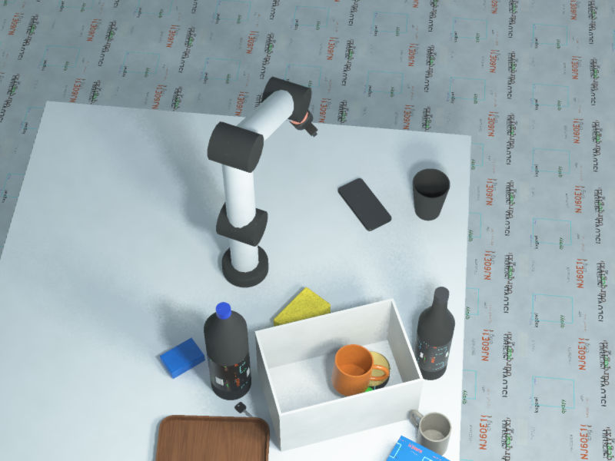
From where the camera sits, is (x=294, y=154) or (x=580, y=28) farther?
(x=580, y=28)

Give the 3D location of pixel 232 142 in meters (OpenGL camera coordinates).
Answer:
(-0.147, 0.173, -2.417)

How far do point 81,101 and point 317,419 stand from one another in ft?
6.389

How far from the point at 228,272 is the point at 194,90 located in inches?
57.37

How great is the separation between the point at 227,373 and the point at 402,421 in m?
0.390

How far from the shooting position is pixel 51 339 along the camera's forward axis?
2.728 meters

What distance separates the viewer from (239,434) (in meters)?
2.595

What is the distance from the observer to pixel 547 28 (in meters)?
4.275

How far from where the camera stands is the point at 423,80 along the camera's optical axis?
414.1 cm

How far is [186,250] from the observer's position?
2861 mm

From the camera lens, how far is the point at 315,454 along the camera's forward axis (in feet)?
8.442

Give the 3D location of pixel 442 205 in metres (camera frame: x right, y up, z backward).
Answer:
(0.315, 0.058, -2.873)

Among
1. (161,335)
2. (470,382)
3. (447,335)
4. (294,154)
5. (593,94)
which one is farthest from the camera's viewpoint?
(593,94)

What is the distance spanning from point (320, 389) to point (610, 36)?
7.053 feet

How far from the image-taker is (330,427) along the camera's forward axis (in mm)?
2545

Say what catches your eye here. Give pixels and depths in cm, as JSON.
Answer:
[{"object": "bottle", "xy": [227, 353], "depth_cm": 247.0}, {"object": "cup", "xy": [430, 193], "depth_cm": 292.1}]

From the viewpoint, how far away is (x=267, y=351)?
8.593 ft

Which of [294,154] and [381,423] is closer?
[381,423]
